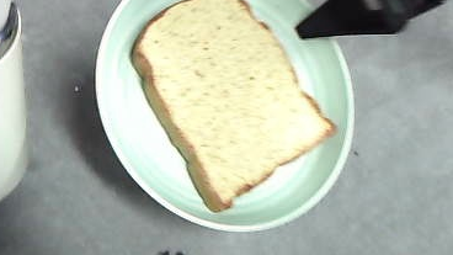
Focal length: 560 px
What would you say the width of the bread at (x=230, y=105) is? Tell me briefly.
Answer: Close to 12.0 cm.
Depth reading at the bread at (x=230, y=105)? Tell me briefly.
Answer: It's about 44.4 cm away.
